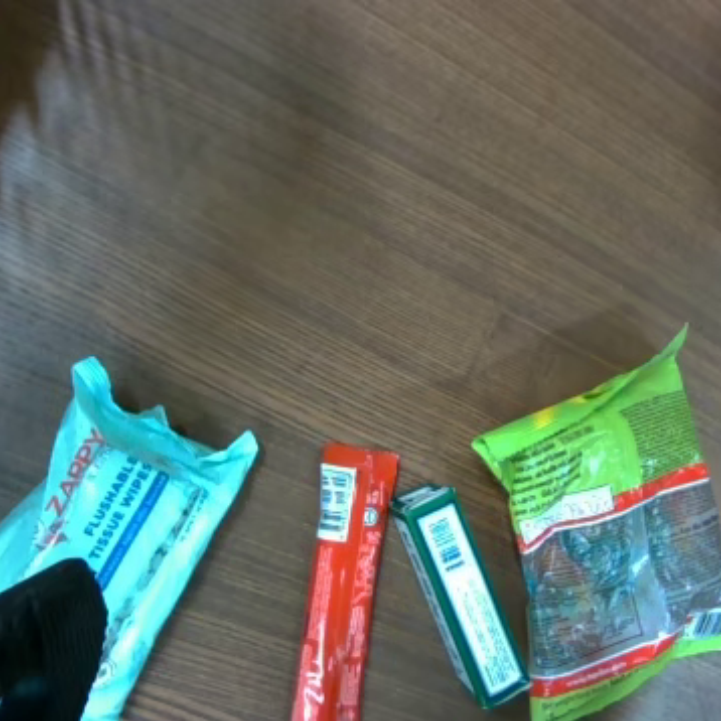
What's the left-right separation from the fingertips to the bag seen at 127,506, in cm? Answer in JSON. Positive means right. Answer: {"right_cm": -11.2}
What is the forward (approach-axis) distance from the jaw tips to the green snack packet seen at 597,464, in cm? Answer in JSON. Answer: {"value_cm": 18.2}
how far away is the bag seen at 127,506 from the camera in this shot
[cm] Answer in JSON. Answer: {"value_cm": 24.1}
For alignment with the green snack packet seen at 597,464, would you move the gripper left or right? Answer in JSON. Answer: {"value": "right"}
